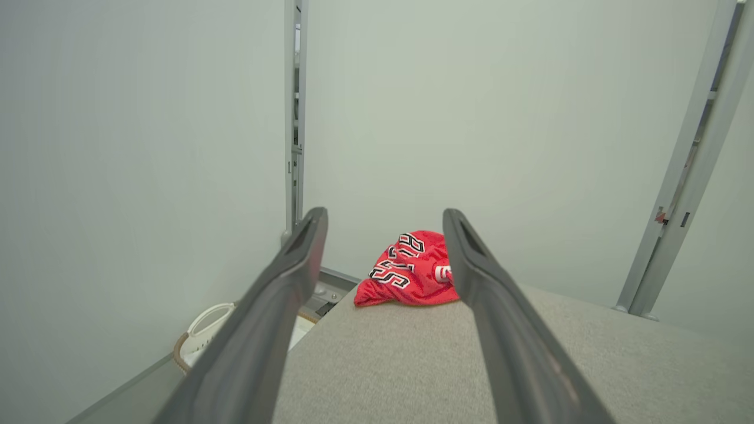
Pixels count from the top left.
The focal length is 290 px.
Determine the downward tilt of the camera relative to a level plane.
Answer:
18 deg
